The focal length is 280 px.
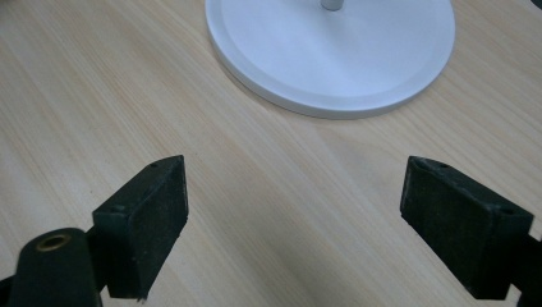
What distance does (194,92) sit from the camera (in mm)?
206

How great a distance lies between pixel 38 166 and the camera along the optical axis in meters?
0.179

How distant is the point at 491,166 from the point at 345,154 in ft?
0.354

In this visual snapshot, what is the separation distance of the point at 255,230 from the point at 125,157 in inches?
3.88

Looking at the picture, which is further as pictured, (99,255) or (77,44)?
(77,44)

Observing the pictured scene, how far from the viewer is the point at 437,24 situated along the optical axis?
9.04 inches

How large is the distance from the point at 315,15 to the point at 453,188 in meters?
0.195

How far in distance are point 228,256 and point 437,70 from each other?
0.205 metres

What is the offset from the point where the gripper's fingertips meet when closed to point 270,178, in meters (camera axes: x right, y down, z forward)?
(-0.009, 0.010, 0.074)

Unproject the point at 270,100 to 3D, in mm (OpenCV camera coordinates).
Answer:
(0, -38, 203)

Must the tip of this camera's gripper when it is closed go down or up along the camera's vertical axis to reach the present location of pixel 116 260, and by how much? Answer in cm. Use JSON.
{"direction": "down", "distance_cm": 1.9}

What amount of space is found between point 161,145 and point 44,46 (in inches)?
5.04

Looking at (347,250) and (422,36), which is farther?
(422,36)

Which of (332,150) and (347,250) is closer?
(347,250)

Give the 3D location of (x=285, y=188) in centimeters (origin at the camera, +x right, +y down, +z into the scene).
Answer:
(1.0, 2.4, 18.4)

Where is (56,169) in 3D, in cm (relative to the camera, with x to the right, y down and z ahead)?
(-13.9, 1.1, 17.9)

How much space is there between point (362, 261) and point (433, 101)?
13.6 centimetres

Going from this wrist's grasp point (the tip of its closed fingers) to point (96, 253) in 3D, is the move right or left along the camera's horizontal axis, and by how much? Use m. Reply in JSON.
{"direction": "left", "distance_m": 0.050}

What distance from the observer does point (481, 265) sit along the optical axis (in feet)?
0.220

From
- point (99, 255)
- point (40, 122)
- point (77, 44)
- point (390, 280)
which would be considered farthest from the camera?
point (77, 44)

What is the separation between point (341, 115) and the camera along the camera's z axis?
7.87 inches

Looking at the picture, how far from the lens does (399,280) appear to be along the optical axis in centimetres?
16.9

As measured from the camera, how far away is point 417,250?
0.579 feet

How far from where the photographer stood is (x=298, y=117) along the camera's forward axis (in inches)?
8.00

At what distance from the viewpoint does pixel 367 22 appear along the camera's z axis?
22.7cm

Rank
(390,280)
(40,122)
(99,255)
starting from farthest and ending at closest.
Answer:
(40,122) → (390,280) → (99,255)

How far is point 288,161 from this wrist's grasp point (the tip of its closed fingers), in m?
0.079
